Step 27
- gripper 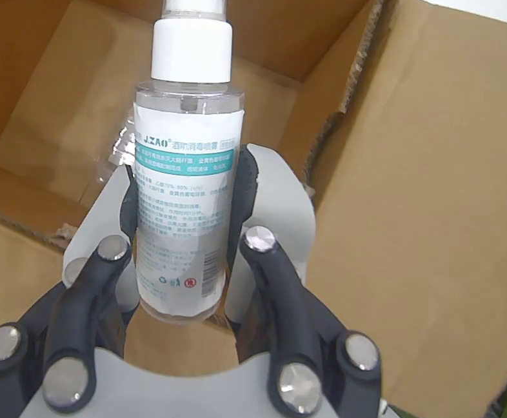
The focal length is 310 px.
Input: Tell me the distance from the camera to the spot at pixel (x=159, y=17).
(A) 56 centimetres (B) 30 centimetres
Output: B
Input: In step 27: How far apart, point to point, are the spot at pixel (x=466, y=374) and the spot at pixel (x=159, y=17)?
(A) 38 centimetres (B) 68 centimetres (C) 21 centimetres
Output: A
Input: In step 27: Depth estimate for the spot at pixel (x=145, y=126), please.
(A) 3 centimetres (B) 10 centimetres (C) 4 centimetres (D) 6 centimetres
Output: B
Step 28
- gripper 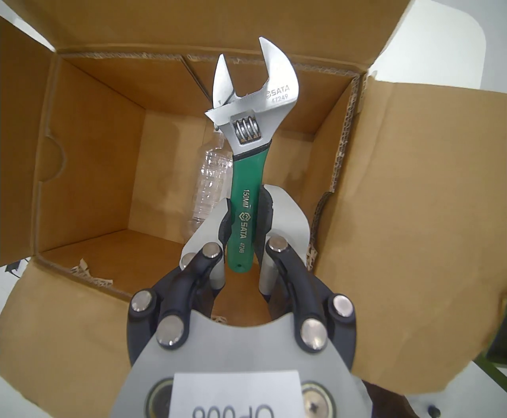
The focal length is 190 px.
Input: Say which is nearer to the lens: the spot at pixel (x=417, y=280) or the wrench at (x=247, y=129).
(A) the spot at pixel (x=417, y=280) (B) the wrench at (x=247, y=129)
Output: B
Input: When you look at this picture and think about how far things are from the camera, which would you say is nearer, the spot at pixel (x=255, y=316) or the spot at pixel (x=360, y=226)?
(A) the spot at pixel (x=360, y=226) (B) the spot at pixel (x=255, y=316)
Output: A
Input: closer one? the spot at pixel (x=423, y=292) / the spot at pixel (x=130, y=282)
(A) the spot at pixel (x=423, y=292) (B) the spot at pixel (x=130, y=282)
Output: A
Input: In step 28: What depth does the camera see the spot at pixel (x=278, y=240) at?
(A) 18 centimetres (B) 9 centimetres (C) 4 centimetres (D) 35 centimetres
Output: B
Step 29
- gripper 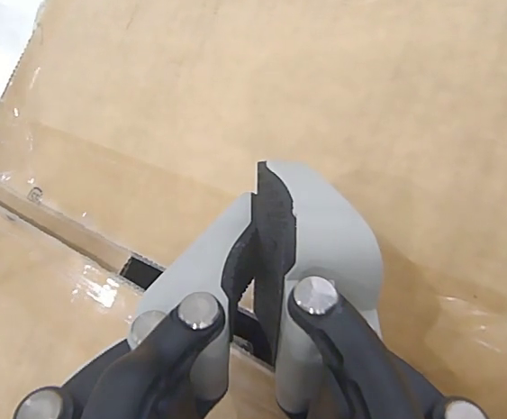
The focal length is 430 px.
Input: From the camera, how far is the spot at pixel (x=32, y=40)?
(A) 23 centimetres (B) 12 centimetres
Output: A
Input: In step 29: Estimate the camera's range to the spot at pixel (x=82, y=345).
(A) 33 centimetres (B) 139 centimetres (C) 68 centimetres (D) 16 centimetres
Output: D
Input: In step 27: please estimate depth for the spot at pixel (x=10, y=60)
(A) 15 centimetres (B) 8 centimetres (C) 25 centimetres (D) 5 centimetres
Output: C
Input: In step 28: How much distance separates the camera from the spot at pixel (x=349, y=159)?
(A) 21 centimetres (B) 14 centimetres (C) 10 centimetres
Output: B
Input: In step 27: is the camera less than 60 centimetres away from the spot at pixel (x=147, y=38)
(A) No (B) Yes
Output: B
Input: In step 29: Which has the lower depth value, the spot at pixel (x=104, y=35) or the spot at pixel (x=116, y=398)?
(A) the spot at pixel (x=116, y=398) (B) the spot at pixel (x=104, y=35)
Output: A
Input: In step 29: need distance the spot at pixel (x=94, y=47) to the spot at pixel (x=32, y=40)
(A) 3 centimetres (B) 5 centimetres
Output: B
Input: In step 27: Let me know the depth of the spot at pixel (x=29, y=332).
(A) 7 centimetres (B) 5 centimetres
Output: A
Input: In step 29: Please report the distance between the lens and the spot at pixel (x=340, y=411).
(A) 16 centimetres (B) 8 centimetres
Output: B
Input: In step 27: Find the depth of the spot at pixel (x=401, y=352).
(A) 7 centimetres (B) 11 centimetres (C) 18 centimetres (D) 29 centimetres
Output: C
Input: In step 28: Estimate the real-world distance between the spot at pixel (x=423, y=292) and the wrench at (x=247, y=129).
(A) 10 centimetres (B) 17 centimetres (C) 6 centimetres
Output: B
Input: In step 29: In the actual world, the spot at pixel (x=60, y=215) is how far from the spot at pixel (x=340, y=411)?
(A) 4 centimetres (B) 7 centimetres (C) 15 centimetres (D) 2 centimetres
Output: C
